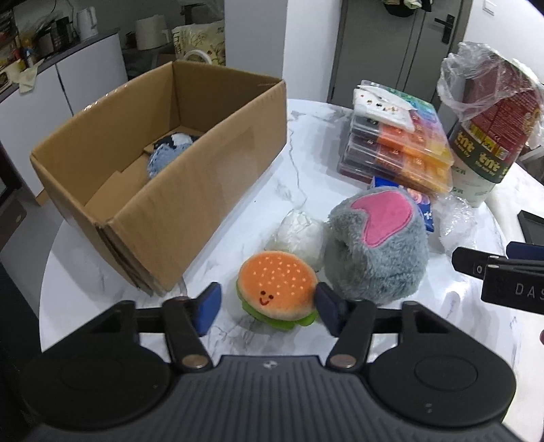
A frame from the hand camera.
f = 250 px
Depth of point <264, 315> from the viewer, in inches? 6.2 in.
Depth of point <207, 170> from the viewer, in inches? 6.2 in.
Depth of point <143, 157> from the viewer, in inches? 10.7 in.
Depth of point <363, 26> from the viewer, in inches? 44.4 in.
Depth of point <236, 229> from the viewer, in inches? 8.8 in.
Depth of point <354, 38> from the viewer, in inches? 48.5 in.
